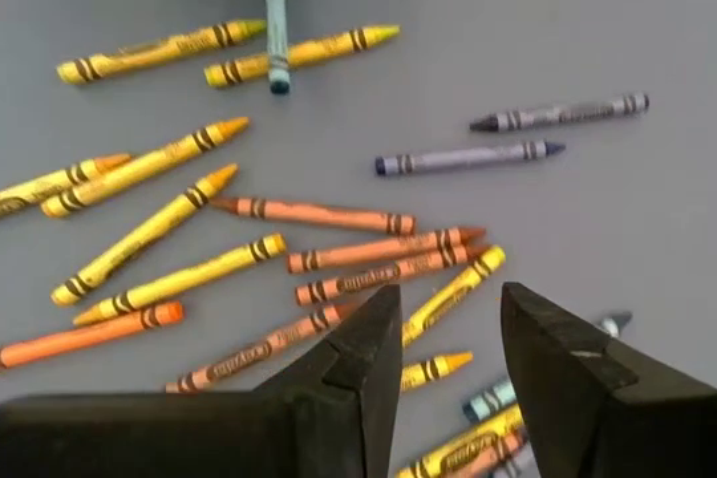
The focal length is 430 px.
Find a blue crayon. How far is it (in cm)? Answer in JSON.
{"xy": [279, 39], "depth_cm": 19.2}
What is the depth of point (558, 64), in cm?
21.8
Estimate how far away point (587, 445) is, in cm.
6.5
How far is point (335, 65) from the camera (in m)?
0.206
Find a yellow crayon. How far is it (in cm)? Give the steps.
Position in the image: (178, 152)
Endpoints: (45, 213), (247, 120)
Size in pixels = sqrt((247 - 45)**2 + (213 - 120)**2) = 222 px
True size ~ 9.2 cm
Depth = focal length * true size / size in pixels = 430 * 9.2 / 222 = 17.8 cm
